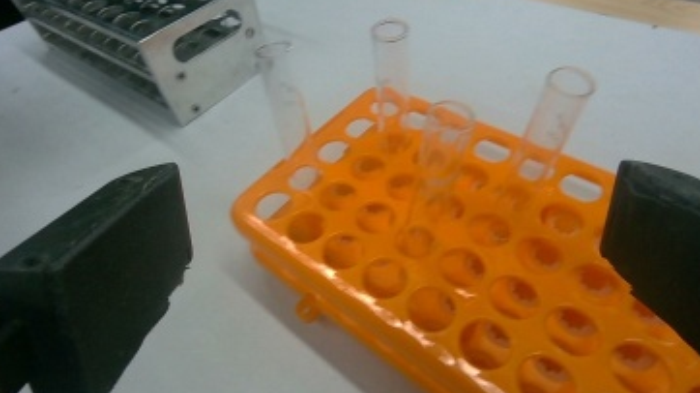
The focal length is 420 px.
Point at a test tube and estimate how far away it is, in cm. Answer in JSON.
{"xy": [389, 30], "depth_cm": 17.2}
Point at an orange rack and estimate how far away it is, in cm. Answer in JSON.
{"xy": [499, 312], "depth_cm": 15.5}
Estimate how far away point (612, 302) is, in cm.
15.2
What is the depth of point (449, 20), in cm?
39.8
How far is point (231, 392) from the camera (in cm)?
19.2
